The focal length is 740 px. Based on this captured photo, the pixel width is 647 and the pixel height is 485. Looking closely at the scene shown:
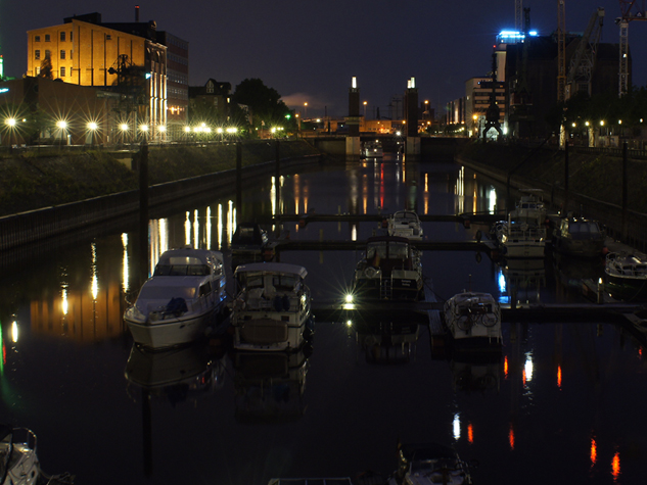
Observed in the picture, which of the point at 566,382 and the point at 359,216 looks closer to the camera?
the point at 566,382

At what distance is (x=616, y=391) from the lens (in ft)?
80.0

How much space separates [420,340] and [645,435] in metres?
11.4

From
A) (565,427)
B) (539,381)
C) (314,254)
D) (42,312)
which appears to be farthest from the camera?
(314,254)

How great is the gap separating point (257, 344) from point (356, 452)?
857 centimetres

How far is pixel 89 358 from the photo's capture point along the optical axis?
1157 inches

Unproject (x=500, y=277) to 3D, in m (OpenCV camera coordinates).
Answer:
(10.89, 2.14, 45.14)

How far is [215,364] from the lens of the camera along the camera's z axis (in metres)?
28.1

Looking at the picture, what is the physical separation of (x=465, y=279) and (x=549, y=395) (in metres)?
20.3

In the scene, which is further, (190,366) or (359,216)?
(359,216)

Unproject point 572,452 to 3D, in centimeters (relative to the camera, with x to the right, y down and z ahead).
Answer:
(671, 566, 1984)

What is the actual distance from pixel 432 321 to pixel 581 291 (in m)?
12.2

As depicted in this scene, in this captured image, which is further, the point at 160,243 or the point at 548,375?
the point at 160,243

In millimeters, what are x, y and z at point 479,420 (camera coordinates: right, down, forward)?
(4697, 5315, 22279)

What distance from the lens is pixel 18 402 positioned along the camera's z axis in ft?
82.0

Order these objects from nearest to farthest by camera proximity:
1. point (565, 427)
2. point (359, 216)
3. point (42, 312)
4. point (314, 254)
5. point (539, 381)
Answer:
point (565, 427), point (539, 381), point (42, 312), point (314, 254), point (359, 216)

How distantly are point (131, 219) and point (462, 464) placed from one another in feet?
200

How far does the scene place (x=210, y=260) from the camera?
3244cm

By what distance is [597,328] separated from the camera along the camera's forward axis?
31.7 metres

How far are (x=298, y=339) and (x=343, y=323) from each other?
5286mm

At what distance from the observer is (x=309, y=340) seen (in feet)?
101

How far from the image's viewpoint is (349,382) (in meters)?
26.2

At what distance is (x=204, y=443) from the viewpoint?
21.5 meters
